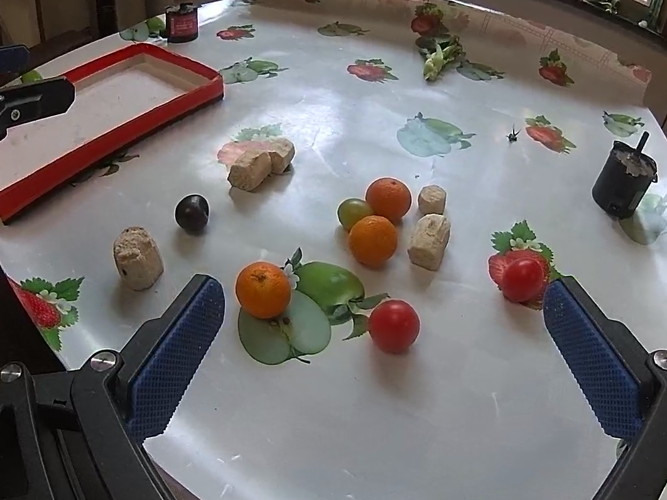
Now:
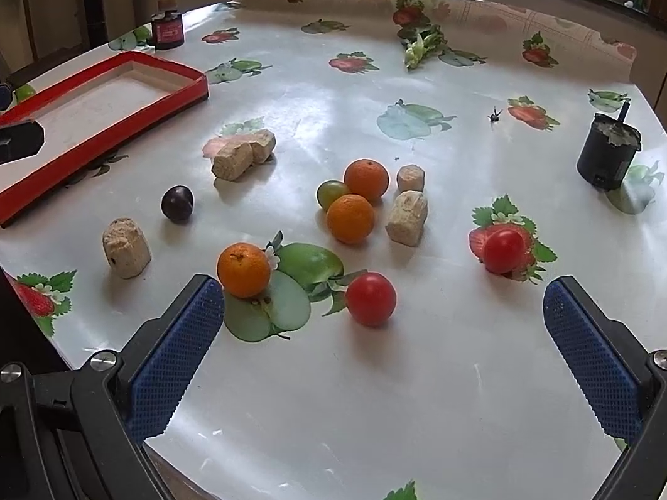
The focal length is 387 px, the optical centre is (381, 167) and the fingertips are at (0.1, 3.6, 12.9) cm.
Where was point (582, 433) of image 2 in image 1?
[592, 459]
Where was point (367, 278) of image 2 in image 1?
[392, 306]
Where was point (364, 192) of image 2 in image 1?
[387, 213]
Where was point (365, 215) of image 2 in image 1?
[390, 238]
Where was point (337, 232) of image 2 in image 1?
[359, 254]
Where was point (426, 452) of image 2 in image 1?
[445, 479]
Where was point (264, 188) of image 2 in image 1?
[281, 200]
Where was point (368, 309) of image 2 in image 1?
[392, 337]
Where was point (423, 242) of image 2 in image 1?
[443, 266]
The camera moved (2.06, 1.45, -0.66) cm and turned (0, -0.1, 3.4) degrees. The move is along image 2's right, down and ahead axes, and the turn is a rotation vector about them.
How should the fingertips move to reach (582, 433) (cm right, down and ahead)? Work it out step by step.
Same point in image 1: (592, 459)
Lens distortion: too large to triangulate
Depth: about 16.6 cm
Right of the camera: about 11.9 cm
Down from the camera: about 15.8 cm
Offset = (right, down, depth) - fingertips = (11.9, 15.8, 16.6) - (0.1, 3.6, 12.9) = (11.8, 12.2, 3.7) cm
Would closing now pinch that exact spot? no
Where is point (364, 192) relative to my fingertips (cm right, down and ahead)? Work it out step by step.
Same point in image 1: (387, 213)
Lens distortion: small
Without the rotation = (387, 213) rotated by (0, 0.1, -3.4) degrees = (390, 213)
Disparity in x = 390 - 364 = 26 px
Pixels from centre = 390 - 381 = 9 px
Depth = (focal length * move right - pixels from centre * move ahead) / disparity = (387 * 2.06 - 9 * (-0.66)) / 26 = (797.22 - (-5.94)) / 26 = 803.16 / 26 = 30.9 cm
Right of the camera = (x - centre x) * depth / focal length = (364 - 381) * 30.9 / 387 = -1.4 cm
Down from the camera = (y - centre y) * depth / focal length = (192 - 167) * 30.9 / 387 = 2.0 cm
Offset = (right, down, depth) - fingertips = (-1.4, 2.0, 30.9) - (0.1, 3.6, 12.9) = (-1.5, -1.6, 18.0) cm
Would closing now pinch that exact spot? no
